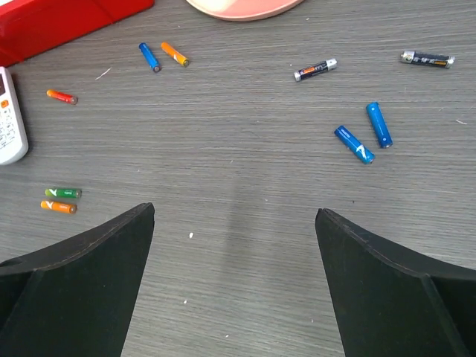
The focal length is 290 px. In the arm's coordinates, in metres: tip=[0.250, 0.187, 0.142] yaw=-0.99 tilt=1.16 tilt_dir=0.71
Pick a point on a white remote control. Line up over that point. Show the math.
White remote control: at (13, 143)
Going straight down, the gripper lands at: (274, 234)
Error right in the picture ≈ -0.305 m
Error up in the picture ≈ 0.107 m
Picture right, in the arm's axes = (cos(yaw), sin(yaw)) = (cos(-0.99), sin(-0.99)) = (0.549, -0.836)
Picture up, in the arm's axes = (-sin(yaw), cos(yaw)) = (0.836, 0.549)
Move = error right · picture right + error up · picture up = -0.305 · (0.549, -0.836) + 0.107 · (0.836, 0.549) = (-0.078, 0.314) m
New position = tip + move = (0.250, 0.187) + (-0.078, 0.314) = (0.172, 0.501) m
Length of the move = √((-0.078)² + 0.314²) = 0.324 m
Already lined up (within 0.02 m)? 0.324 ≥ 0.02, so no
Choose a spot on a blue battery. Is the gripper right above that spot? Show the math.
Blue battery: at (362, 152)
Going straight down, the gripper lands at: (274, 234)
Error right in the picture ≈ 0.081 m
Error up in the picture ≈ 0.069 m
Picture right, in the arm's axes = (cos(yaw), sin(yaw)) = (cos(-0.99), sin(-0.99)) = (0.549, -0.836)
Picture up, in the arm's axes = (-sin(yaw), cos(yaw)) = (0.836, 0.549)
Move = error right · picture right + error up · picture up = 0.081 · (0.549, -0.836) + 0.069 · (0.836, 0.549) = (0.102, -0.030) m
New position = tip + move = (0.250, 0.187) + (0.102, -0.030) = (0.352, 0.157) m
Length of the move = √(0.102² + (-0.030)²) = 0.106 m
Lined up (within 0.02 m)? 0.106 ≥ 0.02, so no
